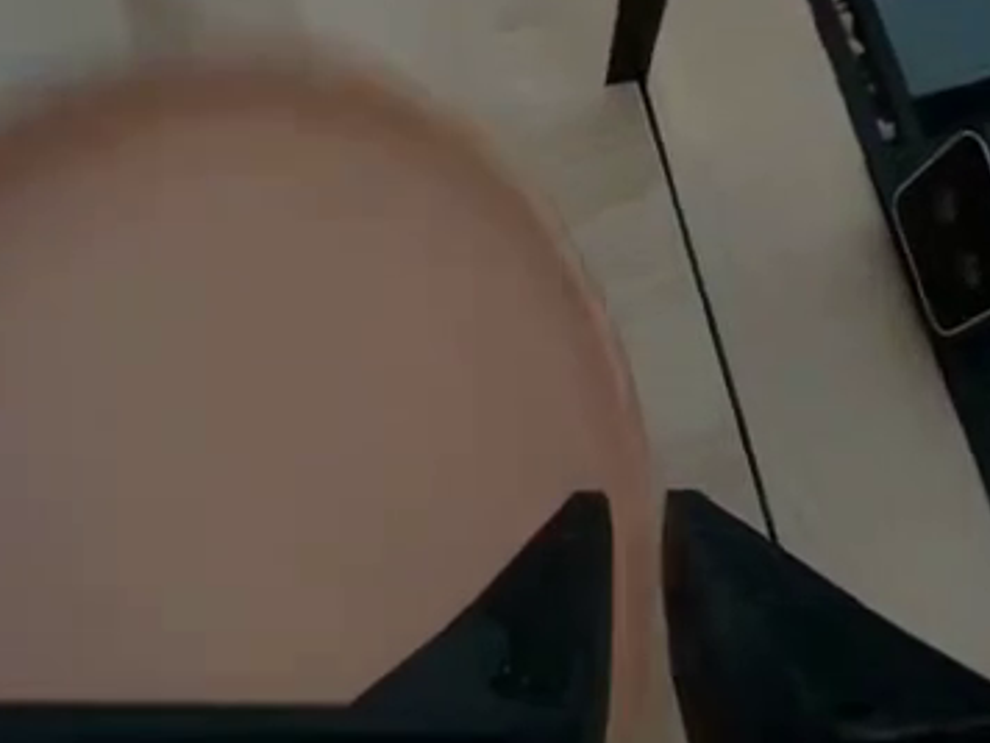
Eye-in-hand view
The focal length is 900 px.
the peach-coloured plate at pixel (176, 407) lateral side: Left.
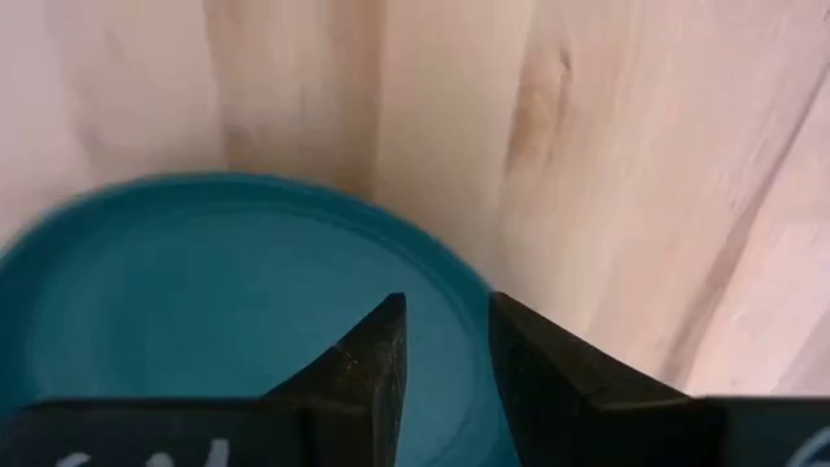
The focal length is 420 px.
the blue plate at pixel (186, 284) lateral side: Left.
